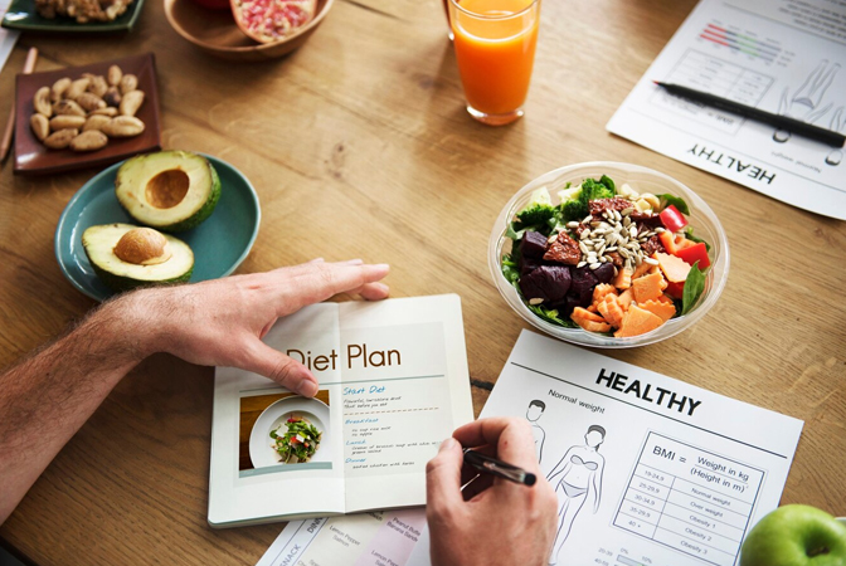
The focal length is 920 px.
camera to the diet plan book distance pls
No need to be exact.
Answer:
It's 0.64m away.
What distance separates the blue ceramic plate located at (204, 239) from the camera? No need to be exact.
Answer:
Depth: 0.73m.
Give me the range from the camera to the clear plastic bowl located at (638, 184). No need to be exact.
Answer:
0.70m or so.
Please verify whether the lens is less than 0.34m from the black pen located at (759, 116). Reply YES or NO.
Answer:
NO
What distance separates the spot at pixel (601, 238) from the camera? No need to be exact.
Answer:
About 0.64m from the camera.
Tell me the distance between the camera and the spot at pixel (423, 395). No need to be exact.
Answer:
Maybe 0.65m.
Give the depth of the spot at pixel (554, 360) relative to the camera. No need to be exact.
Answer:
Depth: 0.65m.
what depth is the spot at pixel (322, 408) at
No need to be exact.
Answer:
Around 0.65m.
